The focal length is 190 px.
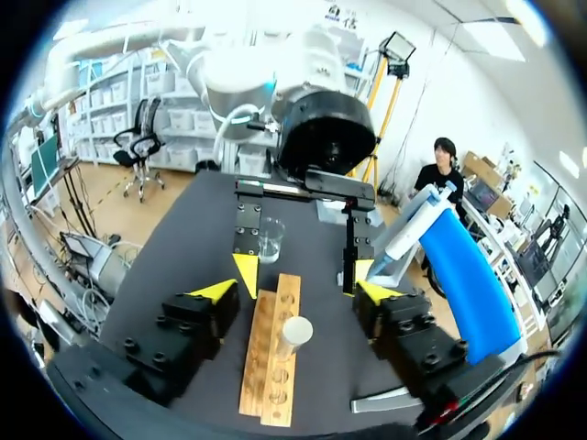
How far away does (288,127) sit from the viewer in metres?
0.132

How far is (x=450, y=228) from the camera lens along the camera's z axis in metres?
0.203

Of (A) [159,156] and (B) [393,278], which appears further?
(A) [159,156]

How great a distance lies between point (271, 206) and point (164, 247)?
0.330 m

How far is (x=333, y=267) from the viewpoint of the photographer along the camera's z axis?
448 mm

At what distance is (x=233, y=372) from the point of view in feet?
0.724

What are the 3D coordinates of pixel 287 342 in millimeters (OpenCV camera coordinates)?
(-8, 101, 129)

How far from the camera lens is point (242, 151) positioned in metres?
1.904

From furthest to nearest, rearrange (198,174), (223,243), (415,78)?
(415,78), (198,174), (223,243)

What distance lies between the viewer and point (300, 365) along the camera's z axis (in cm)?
25.5

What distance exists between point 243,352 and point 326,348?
14.6 centimetres

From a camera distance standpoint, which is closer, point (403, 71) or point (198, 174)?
point (198, 174)

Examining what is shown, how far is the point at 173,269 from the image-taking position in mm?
343

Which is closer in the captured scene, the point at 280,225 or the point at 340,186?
the point at 340,186

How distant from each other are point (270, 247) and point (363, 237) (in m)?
0.242

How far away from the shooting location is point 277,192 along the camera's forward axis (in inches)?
6.78

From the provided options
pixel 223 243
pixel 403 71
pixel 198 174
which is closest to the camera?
pixel 223 243

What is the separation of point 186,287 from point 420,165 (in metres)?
2.952

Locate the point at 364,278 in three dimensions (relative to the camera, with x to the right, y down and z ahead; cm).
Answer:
(6.2, 5.9, 16.4)

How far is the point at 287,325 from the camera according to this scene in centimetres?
13.2

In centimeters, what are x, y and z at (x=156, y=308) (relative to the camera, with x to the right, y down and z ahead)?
(-26.9, 18.0, 26.3)

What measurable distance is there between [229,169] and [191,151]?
47.9cm

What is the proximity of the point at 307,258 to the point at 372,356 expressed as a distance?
0.888ft
